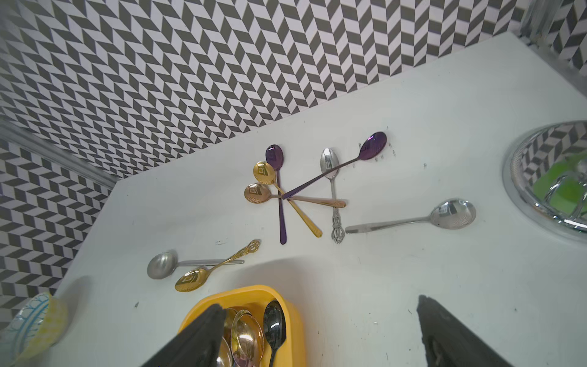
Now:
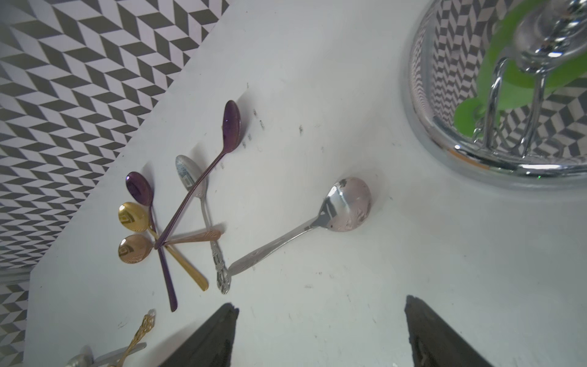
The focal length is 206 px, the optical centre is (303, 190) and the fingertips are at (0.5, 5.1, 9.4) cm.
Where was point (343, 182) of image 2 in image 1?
[455, 201]
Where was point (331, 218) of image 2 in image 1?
[439, 219]
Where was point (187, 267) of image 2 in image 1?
[305, 218]
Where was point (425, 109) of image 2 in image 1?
[521, 181]
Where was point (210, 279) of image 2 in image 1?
[324, 231]
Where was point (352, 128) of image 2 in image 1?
[463, 176]
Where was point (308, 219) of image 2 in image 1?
[420, 216]
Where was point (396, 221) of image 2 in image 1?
[487, 233]
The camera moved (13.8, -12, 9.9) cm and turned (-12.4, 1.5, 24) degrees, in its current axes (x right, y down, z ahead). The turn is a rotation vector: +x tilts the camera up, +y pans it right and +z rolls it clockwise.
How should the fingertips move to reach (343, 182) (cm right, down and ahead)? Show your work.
Match in image 1: (455, 201)
Lens distortion: small
With the camera's turn undone = (455, 201) rotated by (12.4, -1.5, -24) degrees = (435, 94)
Disparity in x = 435 - 343 = 92 px
Pixels from centre = 435 - 303 = 132 px
Depth = (focal length * move right - pixels from centre * move ahead) / disparity = (206 * 13.8 - 132 * 9.9) / 92 = (2842.8 - 1306.8) / 92 = 1536 / 92 = 16.7 cm
Right of the camera = (x - centre x) * depth / focal length = (343 - 303) * 16.7 / 206 = 3.2 cm
Down from the camera = (y - centre y) * depth / focal length = (182 - 190) * 16.7 / 206 = -0.6 cm
From the fingertips = (right, down, depth) - fingertips = (3.2, -0.6, 16.7) - (0.5, 5.1, 9.4) = (2.7, -5.7, 7.3) cm
Would the fingertips close on that exact spot? no
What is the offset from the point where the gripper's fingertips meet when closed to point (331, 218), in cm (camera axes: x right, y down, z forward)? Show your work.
Match in image 1: (439, 219)
Lens distortion: small
With the camera's turn undone = (439, 219) rotated by (12.4, -1.5, -24) degrees = (425, 118)
Disparity in y = 118 - 218 = -100 px
Pixels from centre = 118 - 190 = -72 px
Depth = (focal length * move down - pixels from centre * move ahead) / disparity = (206 * (-12) - (-72) * 9.9) / (-100) = (-2472 - (-712.8)) / (-100) = -1759.2 / (-100) = 17.6 cm
Right of the camera: about 2.3 cm
Down from the camera: about 2.2 cm
From the fingertips = (right, down, depth) - fingertips = (2.3, 2.2, 17.6) - (0.5, 5.1, 9.4) = (1.8, -2.9, 8.2) cm
Would the fingertips close on that exact spot? no
